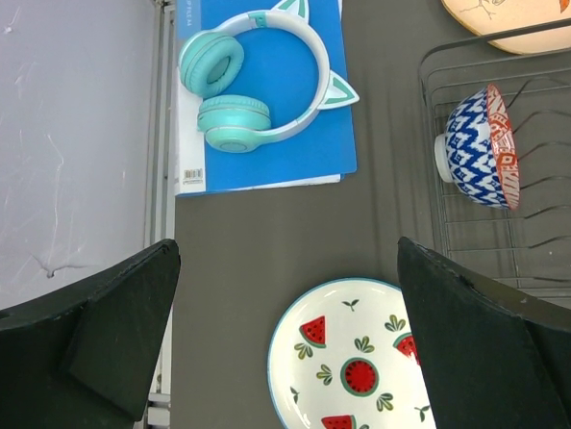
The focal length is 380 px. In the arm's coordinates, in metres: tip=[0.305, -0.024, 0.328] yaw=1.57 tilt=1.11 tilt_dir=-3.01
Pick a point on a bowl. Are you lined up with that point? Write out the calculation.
Bowl: pixel (476, 157)
Going straight down, the gripper lands at: (358, 272)
Error right in the image ≈ 0.112 m
Error up in the image ≈ 0.088 m
Image right, in the arm's axes = (cos(yaw), sin(yaw)) = (cos(1.57), sin(1.57)) = (0.001, 1.000)
Image up, in the arm's axes = (-sin(yaw), cos(yaw)) = (-1.000, 0.001)
Move = error right * image right + error up * image up = 0.112 * (0.001, 1.000) + 0.088 * (-1.000, 0.001) = (-0.088, 0.112) m
Target = tip + move = (0.305, -0.024) + (-0.088, 0.112) = (0.217, 0.088) m
Length of the move = sqrt((-0.088)^2 + 0.112^2) = 0.142 m
Lined up (within 0.02 m)? 0.142 >= 0.02, so no
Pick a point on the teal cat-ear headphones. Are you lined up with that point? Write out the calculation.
Teal cat-ear headphones: pixel (233, 121)
Going straight down, the gripper lands at: (358, 272)
Error right in the image ≈ -0.128 m
Error up in the image ≈ 0.169 m
Image right, in the arm's axes = (cos(yaw), sin(yaw)) = (cos(1.57), sin(1.57)) = (0.001, 1.000)
Image up, in the arm's axes = (-sin(yaw), cos(yaw)) = (-1.000, 0.001)
Move = error right * image right + error up * image up = -0.128 * (0.001, 1.000) + 0.169 * (-1.000, 0.001) = (-0.169, -0.128) m
Target = tip + move = (0.305, -0.024) + (-0.169, -0.128) = (0.136, -0.152) m
Length of the move = sqrt((-0.169)^2 + (-0.128)^2) = 0.212 m
Lined up (within 0.02 m)? 0.212 >= 0.02, so no
